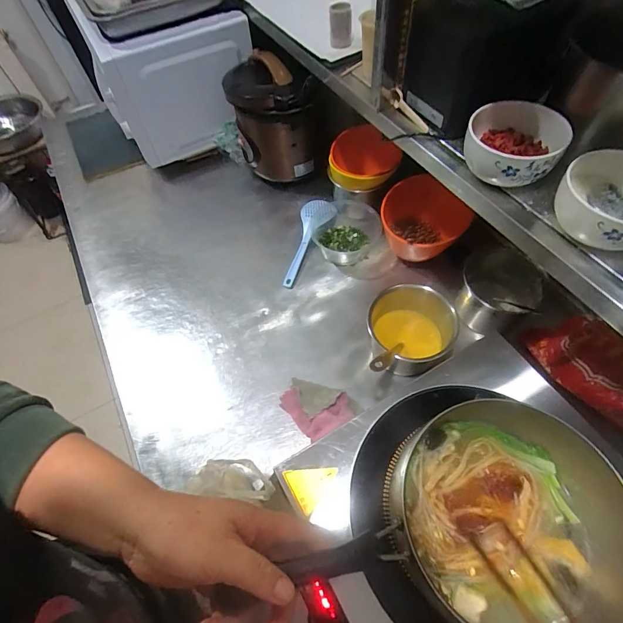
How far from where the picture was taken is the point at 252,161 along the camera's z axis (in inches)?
33.67

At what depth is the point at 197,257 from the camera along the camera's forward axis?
0.790 m

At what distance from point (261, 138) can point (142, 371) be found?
1.753 ft

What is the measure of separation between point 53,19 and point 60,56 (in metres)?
0.158

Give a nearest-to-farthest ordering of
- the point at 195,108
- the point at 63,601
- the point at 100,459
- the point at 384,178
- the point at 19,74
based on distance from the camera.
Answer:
the point at 63,601 → the point at 100,459 → the point at 384,178 → the point at 195,108 → the point at 19,74

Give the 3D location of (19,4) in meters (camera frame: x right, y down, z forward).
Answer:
(-1.149, -1.207, 1.444)

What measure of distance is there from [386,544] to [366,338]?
38.0 cm

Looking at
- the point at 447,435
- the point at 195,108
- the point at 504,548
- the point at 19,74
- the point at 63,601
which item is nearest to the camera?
the point at 63,601

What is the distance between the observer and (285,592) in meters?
0.249

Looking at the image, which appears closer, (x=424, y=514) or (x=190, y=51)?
(x=424, y=514)

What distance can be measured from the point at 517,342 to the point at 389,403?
0.326 metres

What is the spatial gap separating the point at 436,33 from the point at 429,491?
1.956 feet

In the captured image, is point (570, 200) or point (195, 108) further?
point (195, 108)

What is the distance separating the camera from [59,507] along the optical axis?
277 mm

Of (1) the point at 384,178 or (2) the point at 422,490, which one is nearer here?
(2) the point at 422,490

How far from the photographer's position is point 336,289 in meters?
0.736

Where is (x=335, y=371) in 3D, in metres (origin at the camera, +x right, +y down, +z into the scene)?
(0.041, 0.103, 0.637)

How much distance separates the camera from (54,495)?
28.0cm

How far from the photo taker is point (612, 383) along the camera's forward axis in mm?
535

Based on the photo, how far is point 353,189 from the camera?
2.446ft

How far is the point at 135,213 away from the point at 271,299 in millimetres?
430

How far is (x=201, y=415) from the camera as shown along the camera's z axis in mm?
624

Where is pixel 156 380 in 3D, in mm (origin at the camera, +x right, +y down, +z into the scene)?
(-282, 125, 668)
